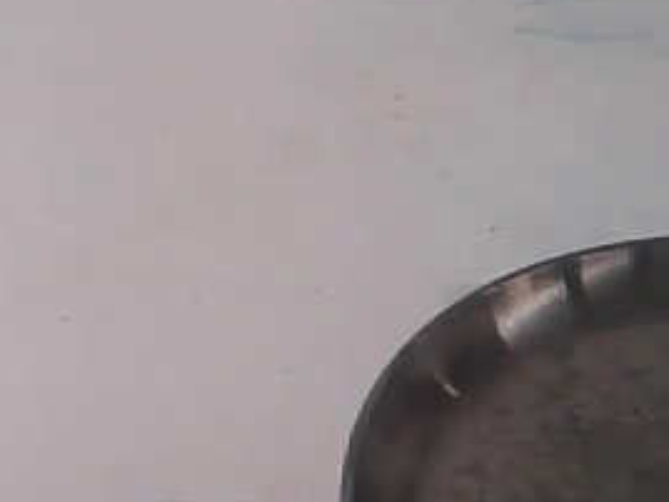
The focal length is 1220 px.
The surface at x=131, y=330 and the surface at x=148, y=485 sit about 0.072 m from each other.
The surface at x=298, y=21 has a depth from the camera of 0.611 m.
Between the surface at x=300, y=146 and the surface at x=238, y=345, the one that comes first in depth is the surface at x=238, y=345.
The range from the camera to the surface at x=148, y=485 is 0.339 m.
